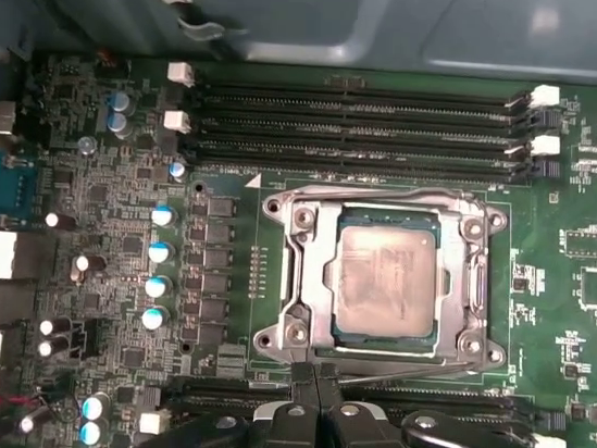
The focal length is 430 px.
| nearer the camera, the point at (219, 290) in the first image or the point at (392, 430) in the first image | the point at (392, 430) in the first image |
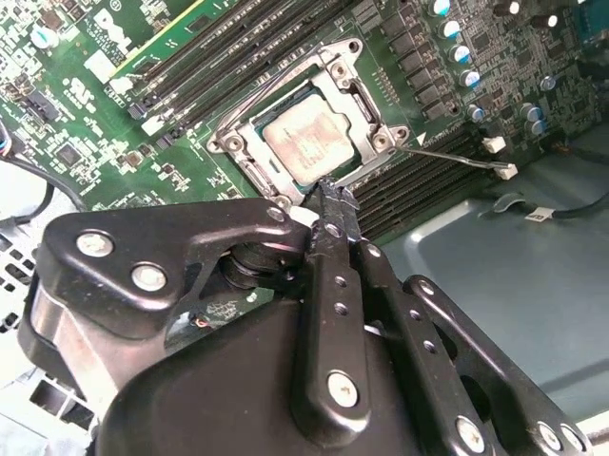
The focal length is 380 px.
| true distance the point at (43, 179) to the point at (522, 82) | 29.3 cm |
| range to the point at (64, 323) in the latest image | 6.7 cm |
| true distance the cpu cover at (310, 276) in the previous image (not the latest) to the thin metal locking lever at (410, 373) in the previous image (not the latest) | 5.6 cm |
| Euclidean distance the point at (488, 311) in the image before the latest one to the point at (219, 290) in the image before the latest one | 11.1 cm |
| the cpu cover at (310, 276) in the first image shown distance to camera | 17.4 cm |
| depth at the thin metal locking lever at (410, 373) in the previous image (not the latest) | 17.6 cm |
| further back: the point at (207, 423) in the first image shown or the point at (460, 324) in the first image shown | the point at (460, 324) in the first image shown |
